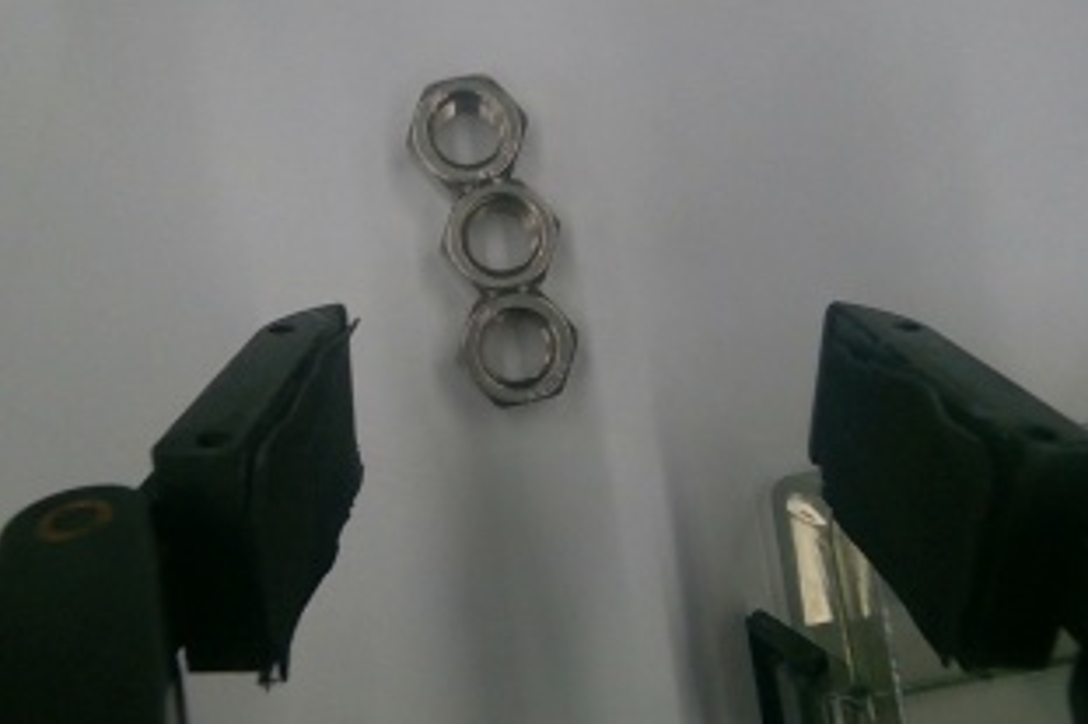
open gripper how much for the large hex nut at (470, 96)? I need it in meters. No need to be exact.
0.02
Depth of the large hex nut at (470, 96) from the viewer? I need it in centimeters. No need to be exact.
14
